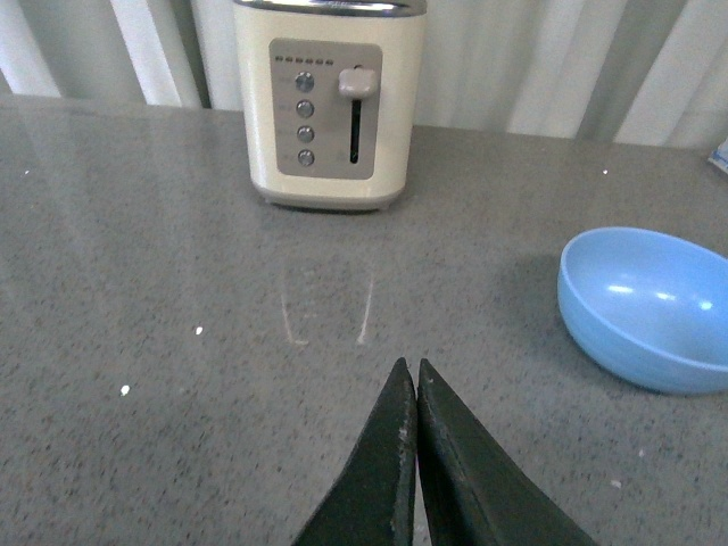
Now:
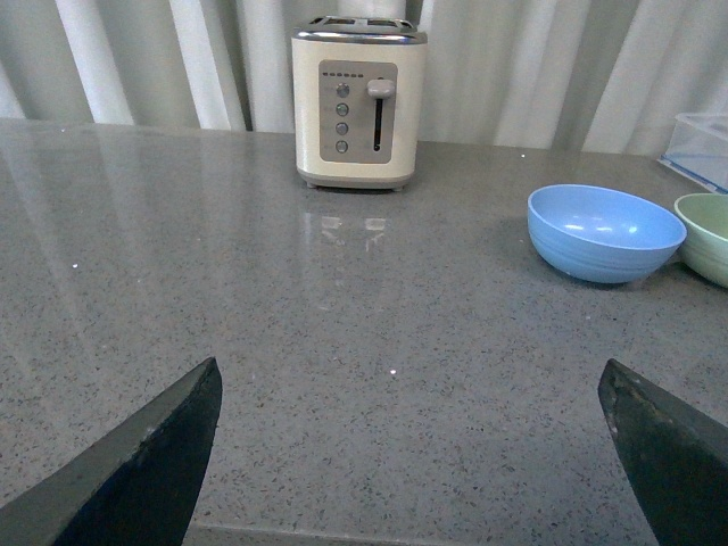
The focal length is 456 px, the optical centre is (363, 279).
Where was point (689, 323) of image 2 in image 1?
out of view
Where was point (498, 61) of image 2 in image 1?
[518, 27]
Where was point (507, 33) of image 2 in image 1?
out of view
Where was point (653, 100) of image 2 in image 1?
[710, 81]
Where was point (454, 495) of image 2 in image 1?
out of view
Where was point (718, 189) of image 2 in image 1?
out of view
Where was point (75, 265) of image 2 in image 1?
out of view
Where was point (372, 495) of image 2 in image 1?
out of view
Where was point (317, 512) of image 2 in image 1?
out of view
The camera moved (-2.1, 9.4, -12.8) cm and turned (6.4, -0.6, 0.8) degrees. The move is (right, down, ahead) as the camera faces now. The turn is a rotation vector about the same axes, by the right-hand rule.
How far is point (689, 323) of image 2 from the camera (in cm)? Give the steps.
In image 1: out of view, so can't triangulate
Depth ≈ 37.0 cm
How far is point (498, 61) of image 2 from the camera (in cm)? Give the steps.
In image 1: (518, 27)
Lens distortion: small
Without the rotation = (518, 27) rotated by (-6.4, 0.6, -0.8) degrees = (512, 87)
Parallax in y = 87 − 61 = 26 px
Pixels from centre = 87 − 279 = -192 px
Depth = (focal length × move down − pixels from centre × move ahead) / parallax = (456 × 9.4 − (-192) × (-12.8)) / 26 = (4286.4 − 2457.6) / 26 = 1828.8 / 26 = 70.3 cm
